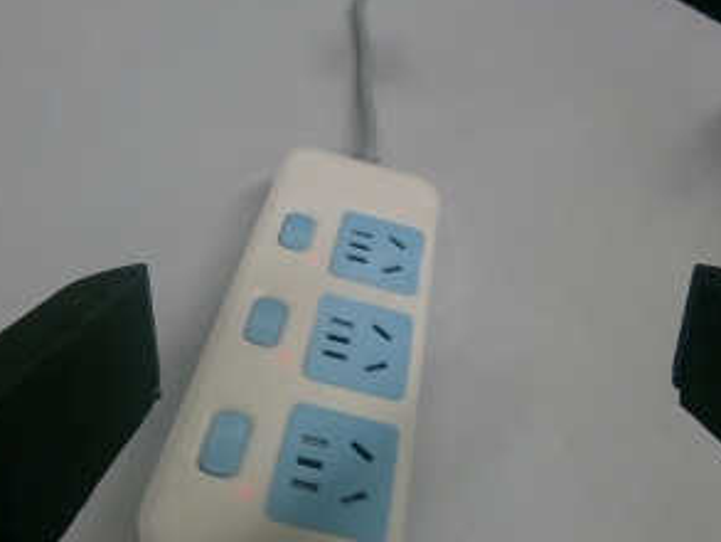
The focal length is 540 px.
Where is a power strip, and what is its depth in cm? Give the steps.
Pixel: (323, 348)
Endpoints: (207, 342), (420, 366)
Size in pixels = √((420 − 207)² + (366 − 342)²) = 214 px
Physical size ≈ 7.2 cm
Depth = focal length × physical size / size in pixels = 540 × 7.2 / 214 = 18.2 cm
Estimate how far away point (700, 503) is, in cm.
20.5
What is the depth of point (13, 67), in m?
0.27
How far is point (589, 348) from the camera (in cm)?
24.0
